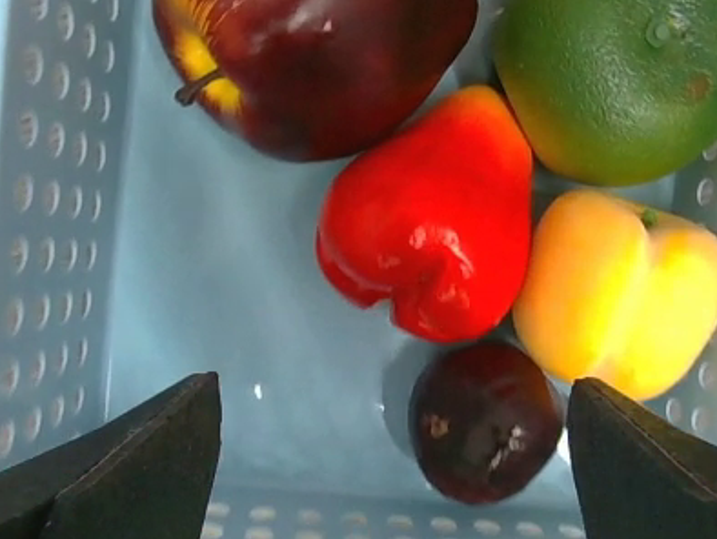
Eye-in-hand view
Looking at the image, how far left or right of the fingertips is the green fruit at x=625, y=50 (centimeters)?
6.4 right
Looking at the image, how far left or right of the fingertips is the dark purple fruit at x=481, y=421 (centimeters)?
2.6 right
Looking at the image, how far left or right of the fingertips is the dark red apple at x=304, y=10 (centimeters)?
2.0 left
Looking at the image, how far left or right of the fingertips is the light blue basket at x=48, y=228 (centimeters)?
8.5 left
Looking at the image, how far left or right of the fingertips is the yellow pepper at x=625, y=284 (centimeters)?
6.4 right
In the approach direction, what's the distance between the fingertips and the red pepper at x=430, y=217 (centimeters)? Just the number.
5.7
